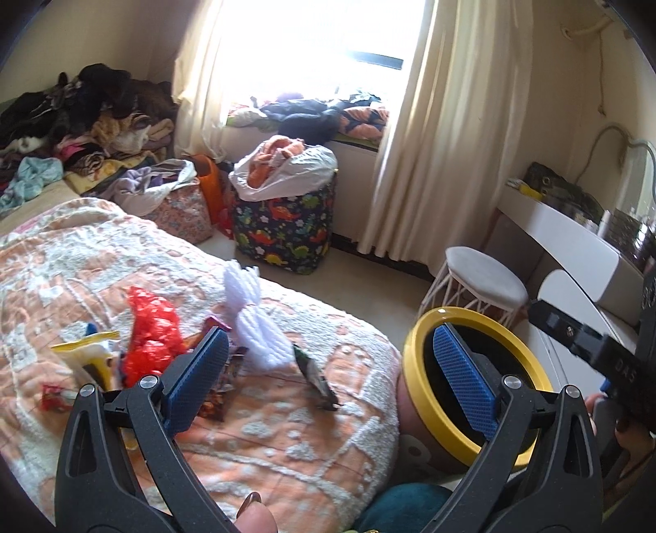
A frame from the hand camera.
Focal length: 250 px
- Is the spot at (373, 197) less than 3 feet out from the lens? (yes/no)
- no
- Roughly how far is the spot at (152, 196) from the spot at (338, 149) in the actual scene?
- approx. 3.3 feet
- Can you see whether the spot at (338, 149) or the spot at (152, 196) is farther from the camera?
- the spot at (338, 149)
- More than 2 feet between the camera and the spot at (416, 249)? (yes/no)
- yes
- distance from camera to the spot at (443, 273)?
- approx. 2.8 feet
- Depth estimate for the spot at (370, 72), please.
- approx. 5.4 feet
